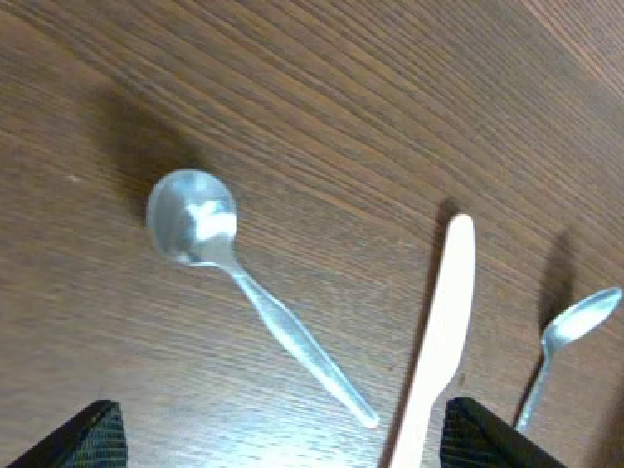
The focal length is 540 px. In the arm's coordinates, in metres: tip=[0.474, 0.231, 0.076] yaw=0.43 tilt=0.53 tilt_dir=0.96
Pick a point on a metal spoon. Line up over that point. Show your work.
Metal spoon: at (191, 213)
Spot straight below the gripper: (161, 295)
Gap right in the image ≈ 0.006 m
Gap up in the image ≈ 0.028 m
Image right, in the arm's axes = (cos(yaw), sin(yaw)) = (cos(0.43), sin(0.43)) = (0.909, 0.417)
Image up, in the arm's axes = (-sin(yaw), cos(yaw)) = (-0.417, 0.909)
Move = gap right · image right + gap up · image up = 0.006 · (0.909, 0.417) + 0.028 · (-0.417, 0.909) = (-0.006, 0.028) m
Target = tip + move = (0.474, 0.231) + (-0.006, 0.028) = (0.468, 0.259) m
Distance to move = √((-0.006)² + 0.028²) = 0.029 m
Already lined up (within 0.02 m)? 0.029 ≥ 0.02, so no
